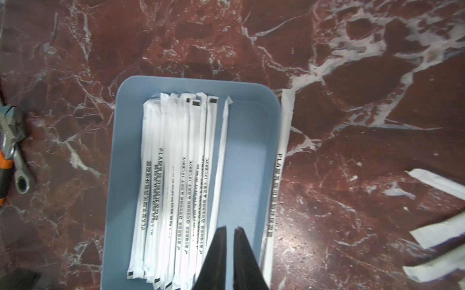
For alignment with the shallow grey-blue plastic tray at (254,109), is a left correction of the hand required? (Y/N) N
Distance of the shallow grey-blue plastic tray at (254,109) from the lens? 195 mm
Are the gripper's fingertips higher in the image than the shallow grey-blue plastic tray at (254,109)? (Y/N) N
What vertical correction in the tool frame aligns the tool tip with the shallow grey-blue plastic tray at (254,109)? up 35 mm
